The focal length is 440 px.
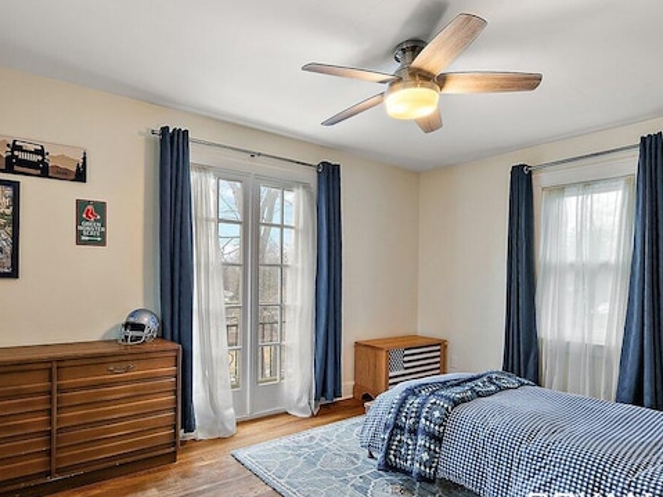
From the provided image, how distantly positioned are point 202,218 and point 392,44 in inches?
75.2

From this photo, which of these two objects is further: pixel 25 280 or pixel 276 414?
pixel 276 414

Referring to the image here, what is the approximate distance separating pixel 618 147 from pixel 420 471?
9.85 ft

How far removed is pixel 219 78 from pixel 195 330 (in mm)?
1871

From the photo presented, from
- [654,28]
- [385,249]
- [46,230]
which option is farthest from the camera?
[385,249]

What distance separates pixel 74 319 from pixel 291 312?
1.83 m

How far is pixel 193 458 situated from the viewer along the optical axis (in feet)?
9.80

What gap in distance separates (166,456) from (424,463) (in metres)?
1.70

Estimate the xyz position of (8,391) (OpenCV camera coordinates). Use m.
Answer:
(-1.78, 0.79, 2.29)

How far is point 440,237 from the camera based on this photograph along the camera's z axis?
5005 millimetres

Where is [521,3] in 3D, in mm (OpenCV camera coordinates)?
(868, -1126, 2105)

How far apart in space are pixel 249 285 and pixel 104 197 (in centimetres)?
137

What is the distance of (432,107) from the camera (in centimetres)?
235

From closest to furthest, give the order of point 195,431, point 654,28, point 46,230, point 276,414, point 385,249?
point 654,28
point 46,230
point 195,431
point 276,414
point 385,249

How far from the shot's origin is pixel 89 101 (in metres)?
2.99

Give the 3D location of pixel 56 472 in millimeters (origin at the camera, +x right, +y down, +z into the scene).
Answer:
(-1600, 1302, 2418)

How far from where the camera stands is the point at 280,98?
315 cm

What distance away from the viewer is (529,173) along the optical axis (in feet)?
13.7

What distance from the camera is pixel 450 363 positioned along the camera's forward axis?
4819mm

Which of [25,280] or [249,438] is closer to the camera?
[25,280]

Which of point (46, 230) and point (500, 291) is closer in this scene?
point (46, 230)

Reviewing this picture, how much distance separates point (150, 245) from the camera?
3.24m

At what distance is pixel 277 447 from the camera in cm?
318
